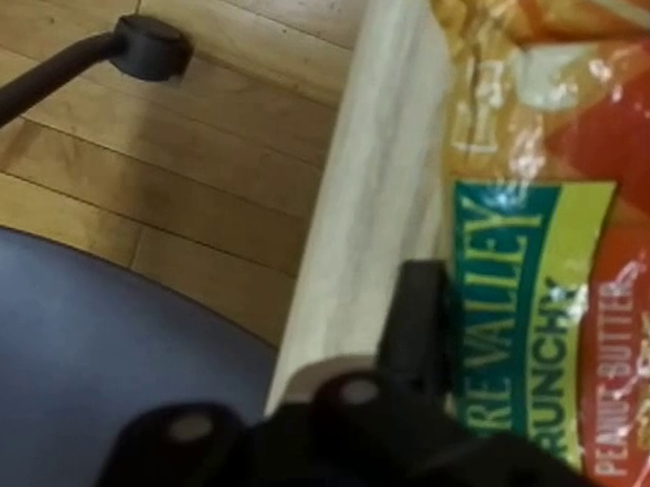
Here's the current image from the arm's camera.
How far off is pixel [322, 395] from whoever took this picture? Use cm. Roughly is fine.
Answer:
12 centimetres
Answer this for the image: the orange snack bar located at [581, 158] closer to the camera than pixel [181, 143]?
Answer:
yep
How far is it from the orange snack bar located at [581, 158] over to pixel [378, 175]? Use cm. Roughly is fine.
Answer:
4 centimetres
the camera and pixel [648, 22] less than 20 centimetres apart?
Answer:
yep
